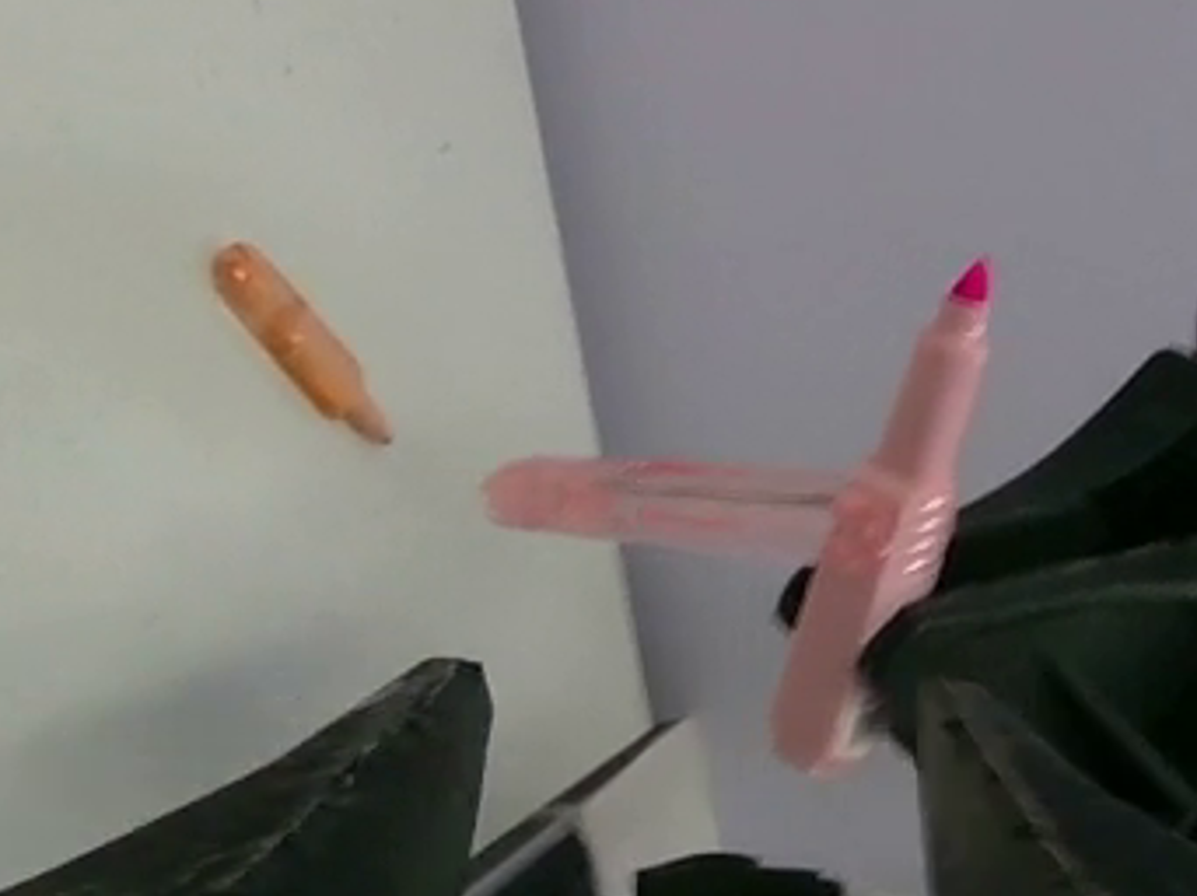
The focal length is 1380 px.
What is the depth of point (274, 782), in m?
0.107
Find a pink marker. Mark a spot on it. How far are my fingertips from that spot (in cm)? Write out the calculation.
Where the fingertips would meet: at (693, 699), depth ≈ 14.9 cm
Pink marker: at (883, 547), depth ≈ 19.3 cm
Ahead = object depth − fingertip depth = 19.3 − 14.9 = 4.4 cm
Right of the fingertips ≈ 2.5 cm
Down from the fingertips ≈ -1.6 cm
Distance = √(ahead² + right² + down²) = √(4.4² + 2.5² + (-1.6)²) = 5.3 cm
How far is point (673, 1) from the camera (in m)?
0.806
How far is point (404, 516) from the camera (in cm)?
59.5
